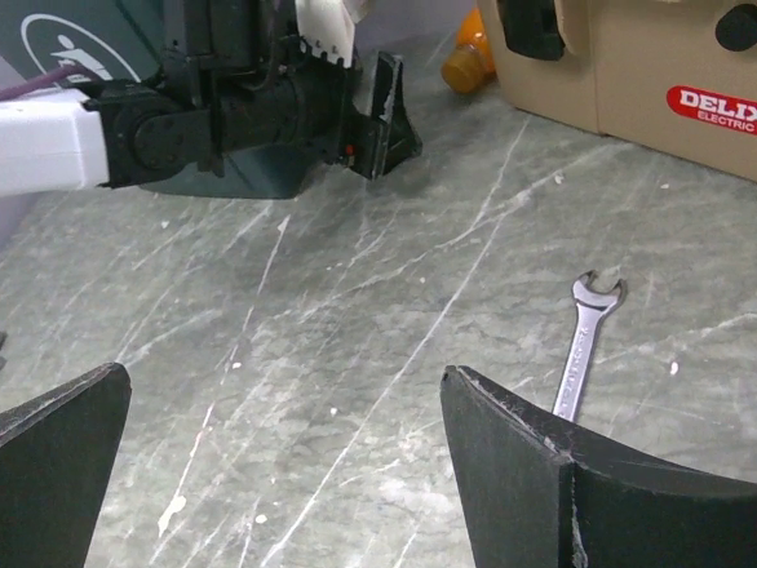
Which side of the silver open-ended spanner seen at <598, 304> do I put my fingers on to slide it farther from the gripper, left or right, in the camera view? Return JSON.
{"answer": "left"}
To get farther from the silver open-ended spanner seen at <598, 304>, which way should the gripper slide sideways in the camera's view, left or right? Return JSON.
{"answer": "left"}
